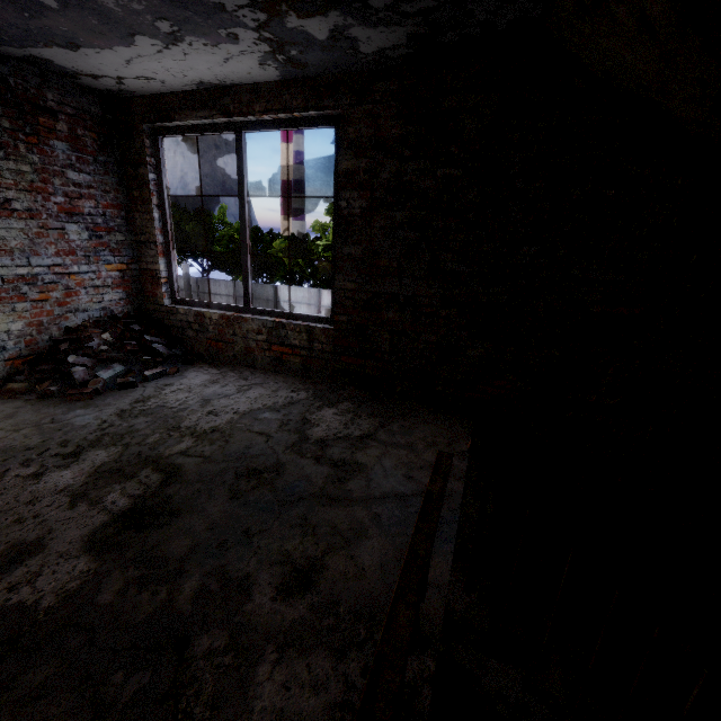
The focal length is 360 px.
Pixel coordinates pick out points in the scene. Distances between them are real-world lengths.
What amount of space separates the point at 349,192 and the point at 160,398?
2944mm

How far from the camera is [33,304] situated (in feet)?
12.9

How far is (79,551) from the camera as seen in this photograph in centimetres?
197

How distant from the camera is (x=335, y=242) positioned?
4.06 metres

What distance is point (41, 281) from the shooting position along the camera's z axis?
398 cm

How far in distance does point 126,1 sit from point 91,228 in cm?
262

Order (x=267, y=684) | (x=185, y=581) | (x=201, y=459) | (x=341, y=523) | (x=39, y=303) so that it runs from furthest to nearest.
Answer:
1. (x=39, y=303)
2. (x=201, y=459)
3. (x=341, y=523)
4. (x=185, y=581)
5. (x=267, y=684)

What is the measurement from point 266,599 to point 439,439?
1984mm

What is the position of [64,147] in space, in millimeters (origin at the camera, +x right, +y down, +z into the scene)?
(-3278, -2366, 3996)

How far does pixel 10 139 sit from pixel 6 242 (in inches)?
39.7

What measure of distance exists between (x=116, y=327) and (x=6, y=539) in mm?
3281

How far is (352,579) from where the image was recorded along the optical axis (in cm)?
188

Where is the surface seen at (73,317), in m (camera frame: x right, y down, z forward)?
(-3.46, -0.52, 4.35)

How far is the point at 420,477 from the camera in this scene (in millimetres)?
2746

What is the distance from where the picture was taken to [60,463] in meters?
2.69

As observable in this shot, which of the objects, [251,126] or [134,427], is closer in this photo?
[134,427]

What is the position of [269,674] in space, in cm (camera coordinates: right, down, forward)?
(-37, 127, 146)

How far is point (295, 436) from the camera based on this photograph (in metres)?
3.22

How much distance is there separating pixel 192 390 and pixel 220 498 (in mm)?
1990

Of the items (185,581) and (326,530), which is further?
(326,530)

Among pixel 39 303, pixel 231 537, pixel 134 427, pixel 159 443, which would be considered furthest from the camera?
pixel 39 303

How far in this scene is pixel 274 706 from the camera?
1357 mm

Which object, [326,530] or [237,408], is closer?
[326,530]
